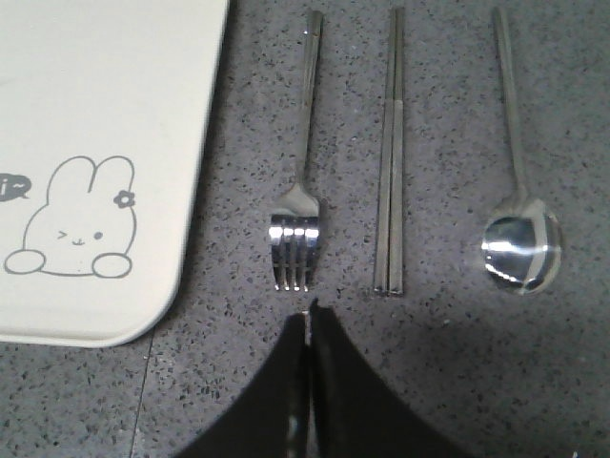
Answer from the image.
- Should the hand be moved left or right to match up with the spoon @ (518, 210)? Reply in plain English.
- Relative to my fingers, the spoon @ (518, 210) is on my right.
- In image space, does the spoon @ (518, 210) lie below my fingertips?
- No.
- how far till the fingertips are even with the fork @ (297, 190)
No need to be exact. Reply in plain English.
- Projected onto the approach axis, the distance from the fingertips to the fork @ (297, 190) comes to 0.13 metres.
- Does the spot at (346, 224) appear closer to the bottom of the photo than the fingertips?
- No.
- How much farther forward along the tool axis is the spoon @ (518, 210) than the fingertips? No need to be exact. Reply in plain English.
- The remaining forward travel before the fingers are even with the spoon @ (518, 210) is 0.13 metres.
